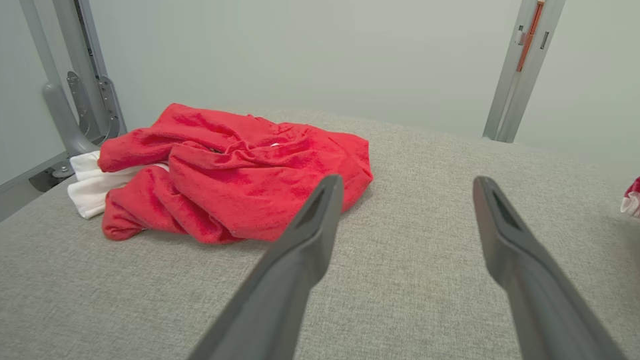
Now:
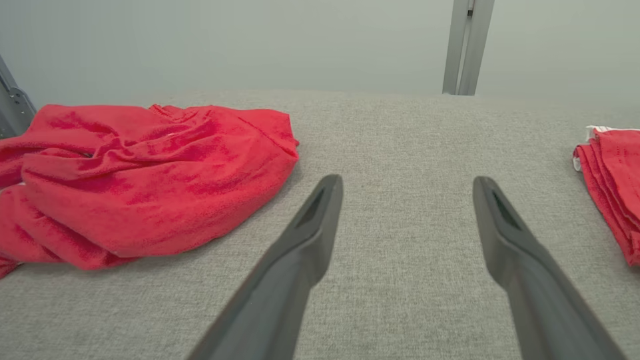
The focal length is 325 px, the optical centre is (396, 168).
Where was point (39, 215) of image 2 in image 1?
[175, 193]
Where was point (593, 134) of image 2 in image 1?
[629, 196]
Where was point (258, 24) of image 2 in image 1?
[327, 54]
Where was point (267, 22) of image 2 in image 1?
[335, 53]
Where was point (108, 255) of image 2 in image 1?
[223, 233]
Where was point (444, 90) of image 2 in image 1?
[485, 136]
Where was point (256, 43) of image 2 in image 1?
[322, 70]
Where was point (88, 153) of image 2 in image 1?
[217, 149]
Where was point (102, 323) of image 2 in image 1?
[213, 287]
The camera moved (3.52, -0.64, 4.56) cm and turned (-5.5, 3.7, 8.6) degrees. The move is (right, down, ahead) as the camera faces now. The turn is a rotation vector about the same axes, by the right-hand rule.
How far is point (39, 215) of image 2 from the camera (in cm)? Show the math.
Match in image 1: (175, 193)
Lens distortion: too large to triangulate
Estimated depth ≈ 17.8 cm
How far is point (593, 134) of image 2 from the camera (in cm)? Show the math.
Match in image 1: (629, 196)
Lens distortion: small
With the camera's turn undone = (629, 196) rotated by (5.5, -3.7, -8.6) degrees = (598, 132)
Parallax in x = 598 − 593 = 5 px, too small to triangulate
Estimated depth ≈ 29.0 cm
